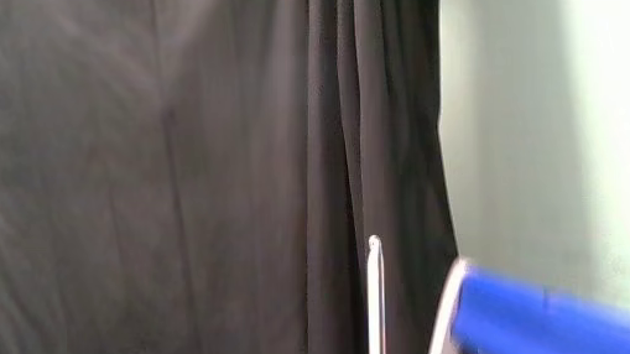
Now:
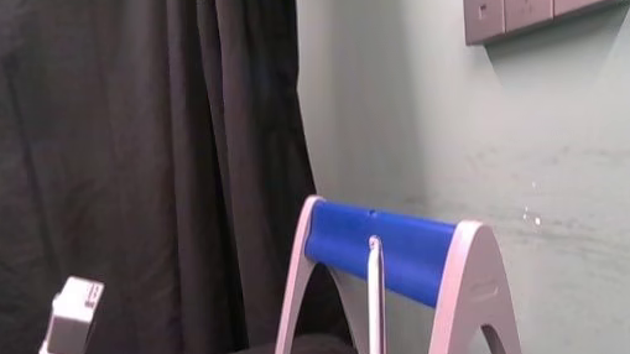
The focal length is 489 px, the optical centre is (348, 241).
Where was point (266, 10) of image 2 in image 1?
[409, 51]
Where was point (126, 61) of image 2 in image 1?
[269, 109]
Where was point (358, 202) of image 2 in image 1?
[503, 254]
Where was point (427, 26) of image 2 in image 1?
[598, 56]
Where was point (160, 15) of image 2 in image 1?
[302, 63]
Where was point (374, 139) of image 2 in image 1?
[525, 185]
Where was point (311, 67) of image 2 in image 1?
[452, 107]
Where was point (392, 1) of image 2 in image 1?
[553, 31]
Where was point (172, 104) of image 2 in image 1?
[310, 151]
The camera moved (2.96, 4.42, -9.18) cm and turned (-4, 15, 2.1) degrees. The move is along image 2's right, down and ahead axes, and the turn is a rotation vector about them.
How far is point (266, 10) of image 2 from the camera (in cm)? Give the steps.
Same point in image 1: (409, 51)
Lens distortion: small
Corrected for the turn = (409, 51) rotated by (4, -15, -2.1) degrees = (272, 10)
Disparity in x = 272 - 266 = 6 px, too small to triangulate
Estimated depth ~ 103.0 cm
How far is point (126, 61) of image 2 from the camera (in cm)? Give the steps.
Same point in image 1: (269, 109)
Lens distortion: small
Corrected for the turn = (269, 109) rotated by (4, -15, -2.1) degrees = (119, 64)
Disparity in x = 119 - 126 = -7 px, too small to triangulate
Estimated depth ~ 112.0 cm
